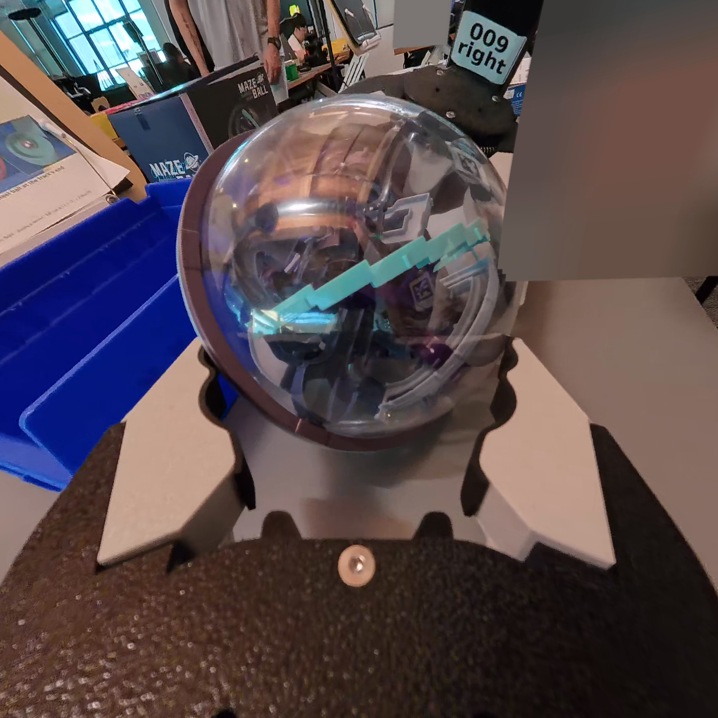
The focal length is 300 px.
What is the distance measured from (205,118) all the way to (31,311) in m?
0.309

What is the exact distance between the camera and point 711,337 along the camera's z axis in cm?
18.8

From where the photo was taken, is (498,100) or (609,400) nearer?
(609,400)

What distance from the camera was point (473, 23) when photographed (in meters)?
0.175

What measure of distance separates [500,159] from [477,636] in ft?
0.736

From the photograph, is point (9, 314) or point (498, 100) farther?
point (9, 314)

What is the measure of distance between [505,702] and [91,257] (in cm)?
41.3

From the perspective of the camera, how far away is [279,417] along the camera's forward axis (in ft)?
0.359

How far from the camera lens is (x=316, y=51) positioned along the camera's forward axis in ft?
11.943

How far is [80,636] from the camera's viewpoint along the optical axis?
4.5 cm

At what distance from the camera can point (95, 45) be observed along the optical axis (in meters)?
4.526

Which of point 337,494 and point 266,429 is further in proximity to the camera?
point 266,429

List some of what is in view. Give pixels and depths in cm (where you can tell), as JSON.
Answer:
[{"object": "pale tabletop", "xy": [606, 349], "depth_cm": 19.8}, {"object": "brown band", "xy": [190, 248]}, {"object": "maze ball", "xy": [346, 268], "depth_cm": 10.3}, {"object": "mint-green stepped track", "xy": [373, 272], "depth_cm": 9.9}, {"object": "blue bin", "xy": [85, 310], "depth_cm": 29.6}]

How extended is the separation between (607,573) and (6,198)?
457mm

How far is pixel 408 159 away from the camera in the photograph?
0.108 metres

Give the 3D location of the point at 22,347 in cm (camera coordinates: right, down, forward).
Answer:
(-28.6, -0.9, 25.7)

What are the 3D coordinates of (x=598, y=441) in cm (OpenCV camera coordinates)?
(6.2, 2.1, 7.8)

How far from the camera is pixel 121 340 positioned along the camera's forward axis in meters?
0.142
